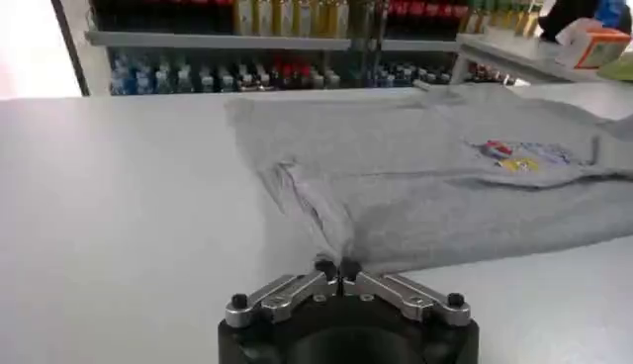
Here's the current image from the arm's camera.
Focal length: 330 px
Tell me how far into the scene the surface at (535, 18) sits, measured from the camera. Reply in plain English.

The estimated depth of the surface at (535, 18) from the camera is 1.507 m.

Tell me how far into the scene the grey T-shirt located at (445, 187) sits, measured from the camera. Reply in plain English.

The estimated depth of the grey T-shirt located at (445, 187) from the camera is 0.315 m.

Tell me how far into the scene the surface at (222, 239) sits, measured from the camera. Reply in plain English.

The estimated depth of the surface at (222, 239) from the camera is 0.246 m.

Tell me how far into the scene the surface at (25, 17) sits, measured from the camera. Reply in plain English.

The estimated depth of the surface at (25, 17) from the camera is 1.430 m.

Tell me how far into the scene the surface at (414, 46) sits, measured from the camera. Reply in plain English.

The estimated depth of the surface at (414, 46) from the camera is 1.345 m.

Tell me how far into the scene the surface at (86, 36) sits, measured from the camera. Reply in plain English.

The estimated depth of the surface at (86, 36) from the camera is 0.995 m.

